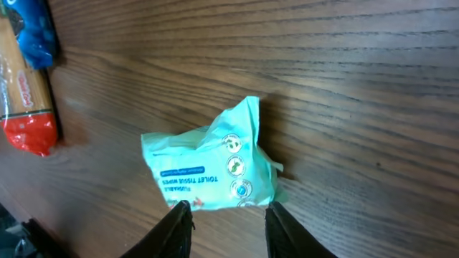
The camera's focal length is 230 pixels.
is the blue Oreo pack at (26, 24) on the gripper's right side No
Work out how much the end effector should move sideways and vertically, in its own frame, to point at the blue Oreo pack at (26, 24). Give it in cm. left: 25.1 and up: 7.0
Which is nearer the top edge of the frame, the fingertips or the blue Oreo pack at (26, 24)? The blue Oreo pack at (26, 24)
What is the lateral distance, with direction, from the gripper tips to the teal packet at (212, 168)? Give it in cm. left: 1.0
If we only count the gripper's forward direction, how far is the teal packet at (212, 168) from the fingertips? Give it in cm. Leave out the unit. 5.9
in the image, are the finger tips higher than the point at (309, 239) Yes
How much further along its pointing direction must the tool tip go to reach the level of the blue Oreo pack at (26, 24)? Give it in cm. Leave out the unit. 24.0
